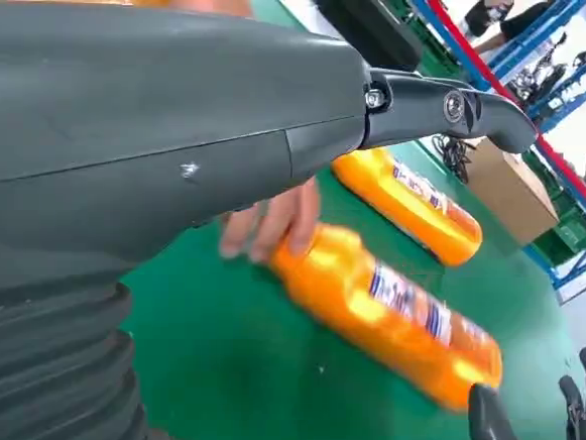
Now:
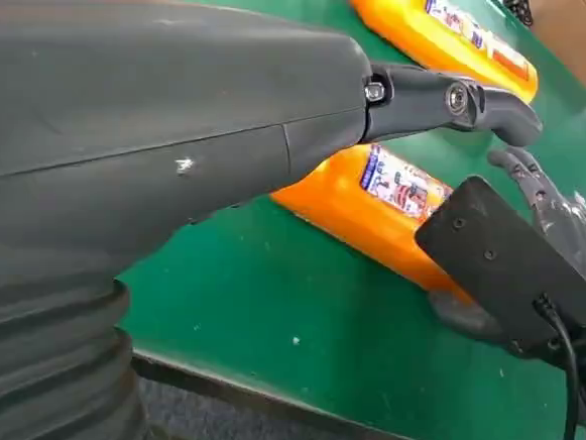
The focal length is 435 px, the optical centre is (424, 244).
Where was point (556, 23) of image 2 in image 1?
[487, 183]
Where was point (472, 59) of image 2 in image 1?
[431, 215]
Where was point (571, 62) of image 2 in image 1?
[500, 214]
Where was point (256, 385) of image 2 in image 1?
out of view
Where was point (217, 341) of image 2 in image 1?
out of view
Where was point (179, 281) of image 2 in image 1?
[183, 423]
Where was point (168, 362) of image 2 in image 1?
out of view
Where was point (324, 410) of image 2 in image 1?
out of view
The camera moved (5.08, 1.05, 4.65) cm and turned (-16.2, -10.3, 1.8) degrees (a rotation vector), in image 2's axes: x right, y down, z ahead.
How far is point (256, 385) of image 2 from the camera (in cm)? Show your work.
Match in image 1: out of view, so can't triangulate
Estimated depth ≈ 24.9 cm
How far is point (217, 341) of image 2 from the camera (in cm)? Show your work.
Match in image 1: out of view, so can't triangulate
Estimated depth ≈ 24.6 cm
